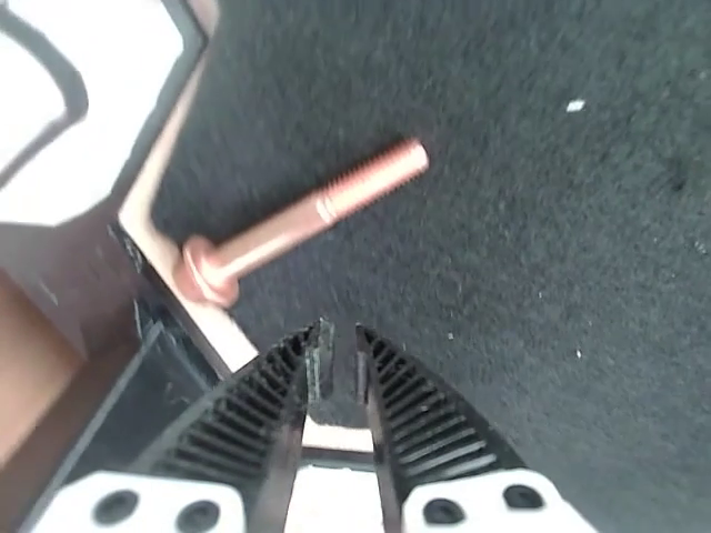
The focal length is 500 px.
What's the depth of the surface at x=522, y=258 in this frame? 0.163 meters
What's the depth of the surface at x=337, y=303 in this frame? 0.173 meters
What's the depth of the surface at x=171, y=92 in this frame? 0.144 meters
What's the depth of the surface at x=637, y=34 in this frame? 0.134 meters
What's the depth of the surface at x=547, y=20 in this frame? 0.133 meters
What's the depth of the surface at x=216, y=472 in this frame? 0.085 meters
Along the viewing direction, how far away is the surface at x=402, y=44? 0.137 meters
